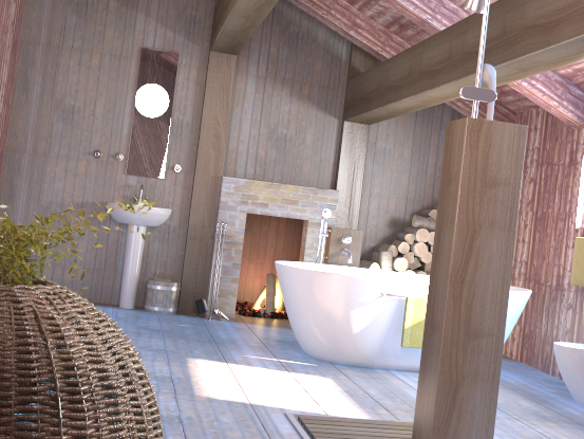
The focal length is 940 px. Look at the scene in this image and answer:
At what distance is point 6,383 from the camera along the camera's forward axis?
83.5 inches

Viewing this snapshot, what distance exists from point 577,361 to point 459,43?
220cm

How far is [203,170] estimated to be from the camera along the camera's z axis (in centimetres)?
885

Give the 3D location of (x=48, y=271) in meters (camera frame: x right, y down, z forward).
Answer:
(-2.23, 0.47, 8.73)

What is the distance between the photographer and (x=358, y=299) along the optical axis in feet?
21.2

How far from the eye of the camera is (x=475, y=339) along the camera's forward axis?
12.1ft

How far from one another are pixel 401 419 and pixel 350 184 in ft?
14.1

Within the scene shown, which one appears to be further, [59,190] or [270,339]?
[59,190]

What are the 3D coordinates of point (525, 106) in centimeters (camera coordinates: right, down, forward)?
(211, -102, 833)

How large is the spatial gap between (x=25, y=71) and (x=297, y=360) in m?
3.94

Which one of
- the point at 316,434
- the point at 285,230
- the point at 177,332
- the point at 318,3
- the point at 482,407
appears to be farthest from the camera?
the point at 285,230

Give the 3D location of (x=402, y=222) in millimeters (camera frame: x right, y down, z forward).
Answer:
(1105, 31, 9286)

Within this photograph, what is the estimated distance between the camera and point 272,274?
936 cm

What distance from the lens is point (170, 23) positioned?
8854mm

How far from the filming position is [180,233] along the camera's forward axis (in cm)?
892

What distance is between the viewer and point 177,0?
886 centimetres

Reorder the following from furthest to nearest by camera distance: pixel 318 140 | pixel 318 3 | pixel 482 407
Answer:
1. pixel 318 140
2. pixel 318 3
3. pixel 482 407

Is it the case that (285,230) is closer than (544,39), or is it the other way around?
(544,39)

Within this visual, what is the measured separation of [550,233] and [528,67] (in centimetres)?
284

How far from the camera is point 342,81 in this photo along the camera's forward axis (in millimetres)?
9146

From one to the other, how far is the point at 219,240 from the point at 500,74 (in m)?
3.83

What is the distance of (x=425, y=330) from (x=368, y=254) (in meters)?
5.34

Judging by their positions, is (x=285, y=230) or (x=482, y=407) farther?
(x=285, y=230)
